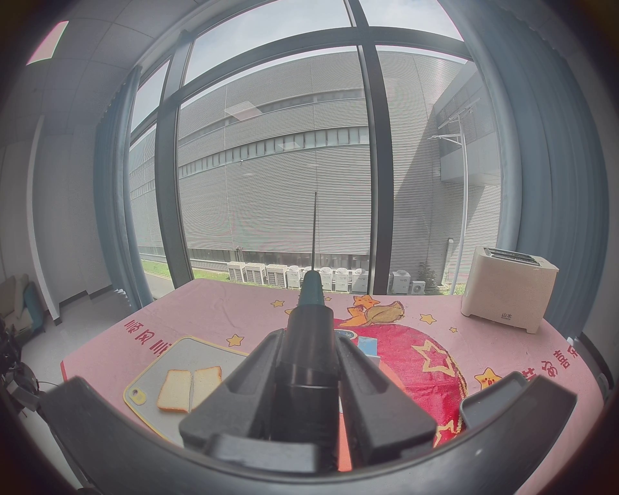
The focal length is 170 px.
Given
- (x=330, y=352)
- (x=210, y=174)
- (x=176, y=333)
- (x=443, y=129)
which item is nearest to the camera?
(x=330, y=352)

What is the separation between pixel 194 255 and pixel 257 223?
702mm

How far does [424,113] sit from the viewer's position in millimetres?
608

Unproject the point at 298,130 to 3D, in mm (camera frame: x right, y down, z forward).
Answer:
(-61, -650, 810)

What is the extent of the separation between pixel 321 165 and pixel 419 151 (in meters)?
0.514

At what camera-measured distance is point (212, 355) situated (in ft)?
0.839

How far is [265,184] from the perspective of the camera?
93.5 centimetres

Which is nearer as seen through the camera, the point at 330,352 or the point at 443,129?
the point at 330,352

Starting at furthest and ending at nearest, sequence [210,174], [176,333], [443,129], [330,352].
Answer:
[210,174]
[443,129]
[176,333]
[330,352]

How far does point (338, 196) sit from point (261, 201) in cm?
45.7

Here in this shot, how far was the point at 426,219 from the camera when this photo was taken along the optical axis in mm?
758

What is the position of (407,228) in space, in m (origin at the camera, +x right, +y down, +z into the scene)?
(0.504, -0.098, 0.786)

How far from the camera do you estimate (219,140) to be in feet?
3.007

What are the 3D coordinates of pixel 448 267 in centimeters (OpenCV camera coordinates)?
(79.7, 11.2, 79.0)

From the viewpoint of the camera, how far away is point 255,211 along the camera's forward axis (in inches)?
39.14

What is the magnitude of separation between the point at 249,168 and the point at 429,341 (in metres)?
1.124

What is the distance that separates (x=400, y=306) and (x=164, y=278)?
1.995 metres

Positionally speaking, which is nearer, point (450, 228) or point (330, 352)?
point (330, 352)

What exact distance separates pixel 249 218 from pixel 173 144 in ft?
3.066

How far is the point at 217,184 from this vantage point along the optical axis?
1.006m

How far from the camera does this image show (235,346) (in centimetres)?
29.0

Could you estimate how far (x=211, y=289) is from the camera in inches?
20.24

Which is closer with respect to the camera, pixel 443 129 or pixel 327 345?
pixel 327 345
